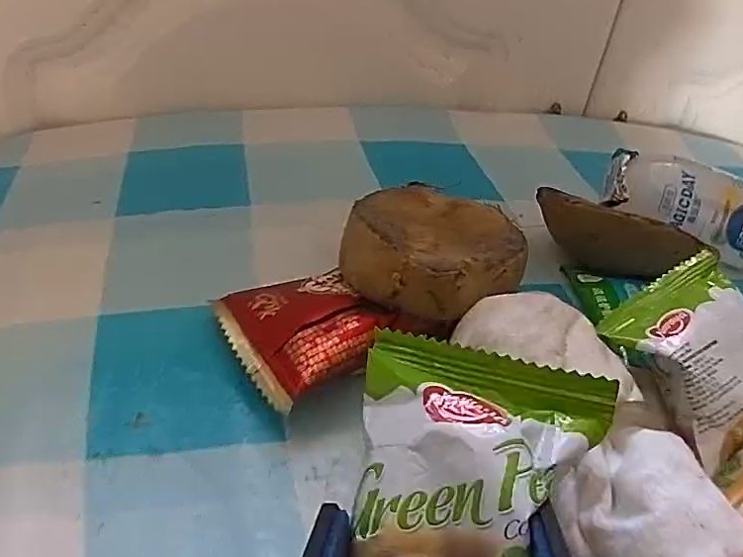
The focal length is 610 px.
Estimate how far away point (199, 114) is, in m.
0.278
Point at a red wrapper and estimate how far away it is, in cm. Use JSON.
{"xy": [296, 334], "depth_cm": 16.4}
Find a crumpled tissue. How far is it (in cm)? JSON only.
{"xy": [654, 512], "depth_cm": 12.5}
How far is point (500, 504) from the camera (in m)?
0.113
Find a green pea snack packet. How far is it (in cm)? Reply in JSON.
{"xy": [456, 512], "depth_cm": 11.4}
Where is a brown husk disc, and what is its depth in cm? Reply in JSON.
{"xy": [434, 245], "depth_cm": 17.2}
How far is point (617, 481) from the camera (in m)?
0.133
